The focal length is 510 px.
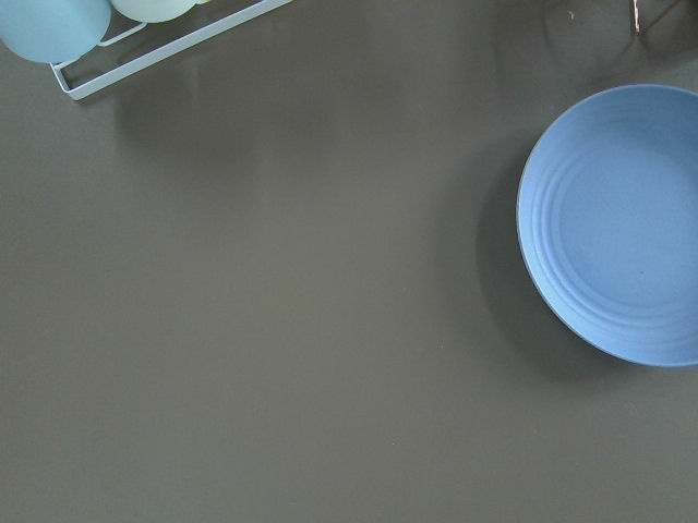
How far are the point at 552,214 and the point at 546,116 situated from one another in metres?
0.085

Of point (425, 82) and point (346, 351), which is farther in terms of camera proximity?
point (425, 82)

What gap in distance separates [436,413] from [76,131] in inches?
14.42

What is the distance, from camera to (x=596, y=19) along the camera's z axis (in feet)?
1.432

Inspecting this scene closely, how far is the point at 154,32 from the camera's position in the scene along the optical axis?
1.376 ft

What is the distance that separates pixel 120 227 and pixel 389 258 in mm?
216

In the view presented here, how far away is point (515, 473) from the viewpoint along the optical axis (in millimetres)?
391

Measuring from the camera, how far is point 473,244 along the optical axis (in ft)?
1.349

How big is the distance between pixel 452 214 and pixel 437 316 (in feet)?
0.276

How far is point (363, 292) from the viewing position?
404mm

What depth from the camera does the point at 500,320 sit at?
1.328 ft

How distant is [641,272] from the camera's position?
412mm

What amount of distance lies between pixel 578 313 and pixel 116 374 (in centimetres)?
36.3

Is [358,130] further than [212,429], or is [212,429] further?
[358,130]

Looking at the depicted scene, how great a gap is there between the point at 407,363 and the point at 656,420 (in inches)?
7.96

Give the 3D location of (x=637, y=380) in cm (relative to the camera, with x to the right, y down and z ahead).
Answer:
(22.9, 9.3, 40.3)

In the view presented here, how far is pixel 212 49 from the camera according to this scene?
0.423 m

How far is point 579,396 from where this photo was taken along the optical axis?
400mm

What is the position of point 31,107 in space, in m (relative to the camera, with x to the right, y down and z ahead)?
(-0.260, -0.128, 0.412)

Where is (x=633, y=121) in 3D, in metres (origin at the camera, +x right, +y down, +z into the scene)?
(0.239, -0.121, 0.426)
